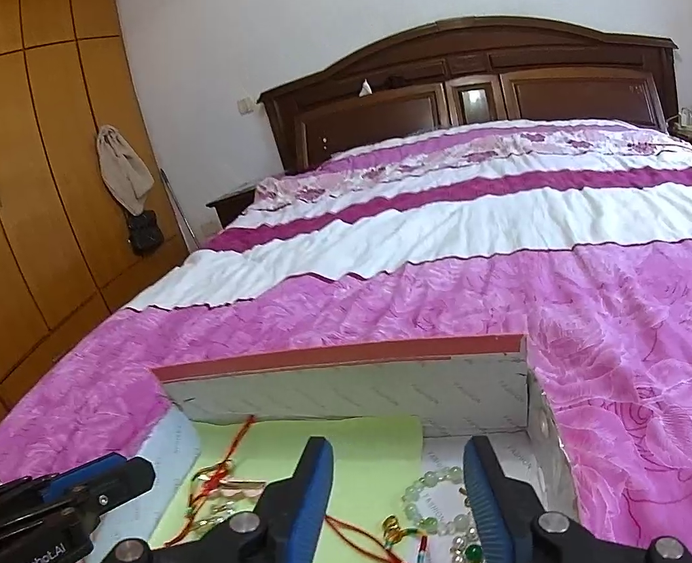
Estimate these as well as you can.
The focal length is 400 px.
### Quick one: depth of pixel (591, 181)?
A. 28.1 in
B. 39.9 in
A

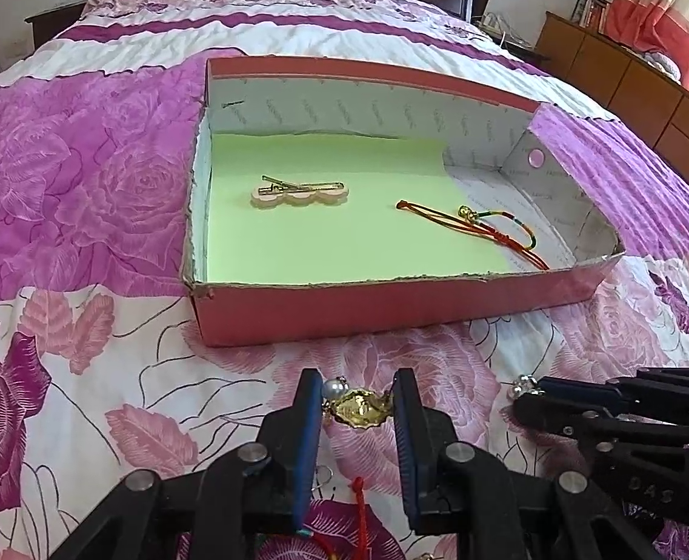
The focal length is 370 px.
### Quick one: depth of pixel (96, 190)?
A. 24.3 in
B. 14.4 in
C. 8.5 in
C

